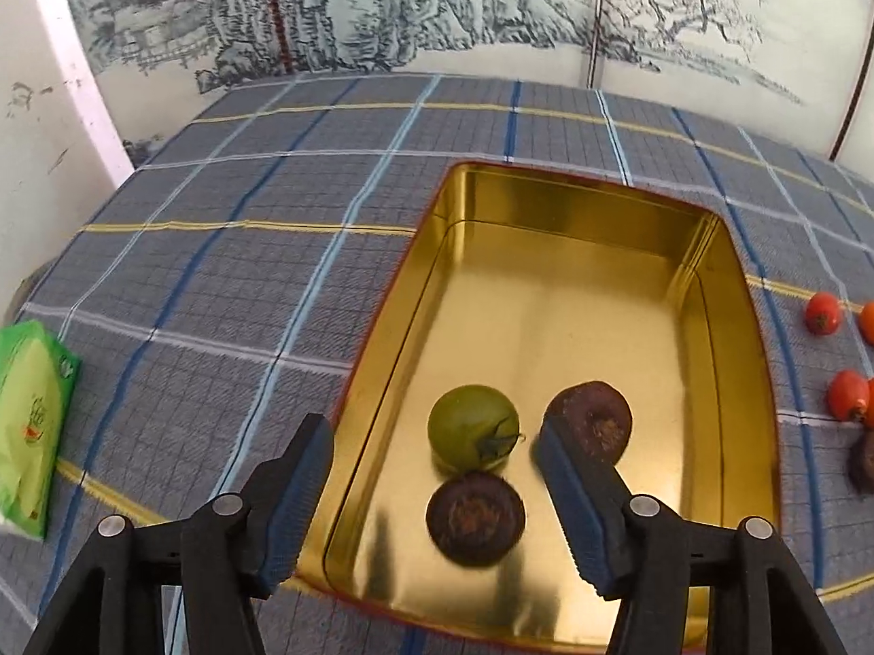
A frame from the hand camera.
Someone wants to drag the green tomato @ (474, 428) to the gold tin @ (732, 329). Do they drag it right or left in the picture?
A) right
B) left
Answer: A)
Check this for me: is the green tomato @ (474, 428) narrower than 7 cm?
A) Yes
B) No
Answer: A)
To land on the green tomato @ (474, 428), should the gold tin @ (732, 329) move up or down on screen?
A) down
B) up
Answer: A)
